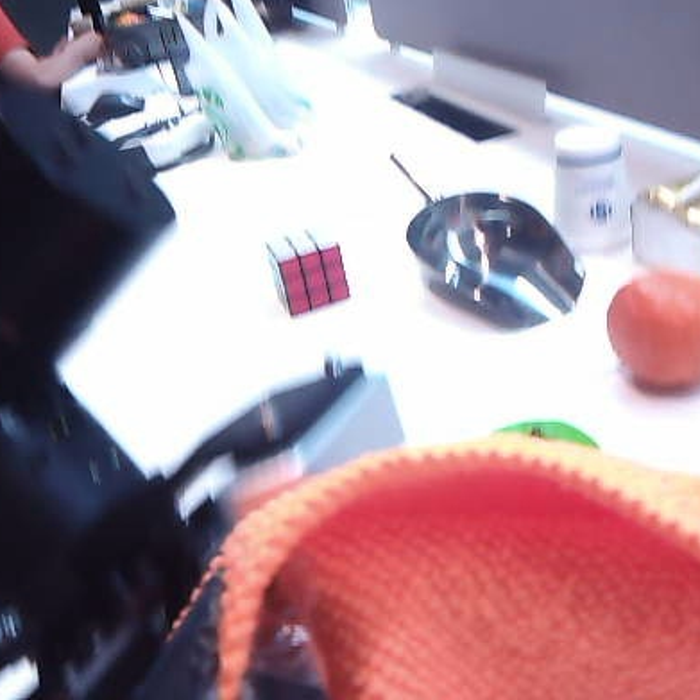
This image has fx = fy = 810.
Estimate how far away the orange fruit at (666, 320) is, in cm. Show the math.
Real size ≈ 7.4 cm
Endpoints: (653, 273), (685, 387)
Apparent size = √((685 − 653)² + (387 − 273)²) = 118 px
Depth = focal length × real size / apparent size = 810 × 7.4 / 118 = 50.8 cm
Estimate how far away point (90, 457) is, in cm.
23.6
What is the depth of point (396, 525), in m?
0.10
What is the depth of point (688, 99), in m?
0.83
